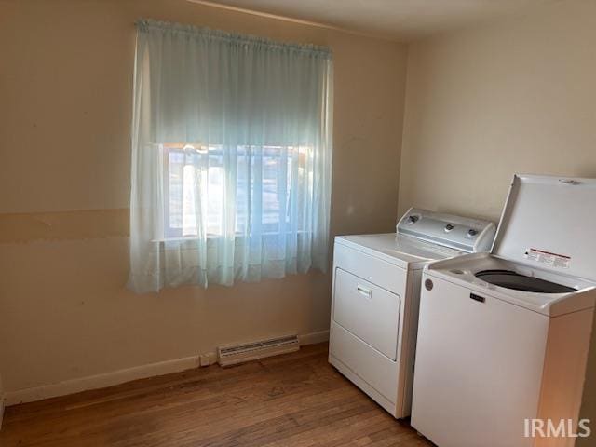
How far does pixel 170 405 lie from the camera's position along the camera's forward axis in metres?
2.46

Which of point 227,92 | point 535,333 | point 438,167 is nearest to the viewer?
point 535,333

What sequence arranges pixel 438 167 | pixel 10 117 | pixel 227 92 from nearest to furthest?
pixel 10 117 < pixel 227 92 < pixel 438 167

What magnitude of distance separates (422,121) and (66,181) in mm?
2396

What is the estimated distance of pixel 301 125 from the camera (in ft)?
9.34

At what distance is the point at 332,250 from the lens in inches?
128

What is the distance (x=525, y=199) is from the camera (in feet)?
7.43

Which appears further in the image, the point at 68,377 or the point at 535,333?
the point at 68,377

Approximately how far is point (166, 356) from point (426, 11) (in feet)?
8.72

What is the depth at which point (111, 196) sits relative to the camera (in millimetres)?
2477

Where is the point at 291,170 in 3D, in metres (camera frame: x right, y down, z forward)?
(-0.04, -0.35, 2.86)

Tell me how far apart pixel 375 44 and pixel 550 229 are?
1.81m

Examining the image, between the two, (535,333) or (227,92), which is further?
(227,92)

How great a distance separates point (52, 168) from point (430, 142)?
96.0 inches

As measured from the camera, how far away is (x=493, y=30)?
262 cm

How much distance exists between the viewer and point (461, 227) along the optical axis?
2621mm

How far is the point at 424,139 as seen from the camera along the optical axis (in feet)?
10.4

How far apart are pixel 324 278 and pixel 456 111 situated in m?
1.51

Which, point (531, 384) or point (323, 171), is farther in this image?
point (323, 171)

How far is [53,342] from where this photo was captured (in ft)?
8.09

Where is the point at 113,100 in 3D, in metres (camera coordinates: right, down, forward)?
(-1.03, -0.69, 2.41)

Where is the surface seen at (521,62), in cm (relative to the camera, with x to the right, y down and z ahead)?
(129, -92, 248)

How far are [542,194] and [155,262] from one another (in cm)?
215
